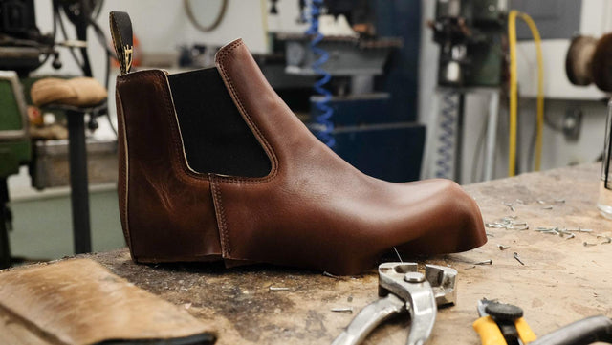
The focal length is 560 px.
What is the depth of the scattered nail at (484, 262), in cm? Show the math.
Edge pixels: (474, 263), (493, 263)
True size ≈ 2.3 cm
Size in the image = 493 − 474 = 19 px
Distance from the camera = focal length × true size ÷ size in the image = 560 × 2.3 ÷ 19 = 67.8 cm
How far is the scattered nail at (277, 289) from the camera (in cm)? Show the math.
Edge pixels: (268, 288), (289, 290)
True size ≈ 2.2 cm
Size in the image = √((289 − 268)² + (290 − 288)²) = 21 px
Distance from the camera = focal length × true size ÷ size in the image = 560 × 2.2 ÷ 21 = 58.7 cm
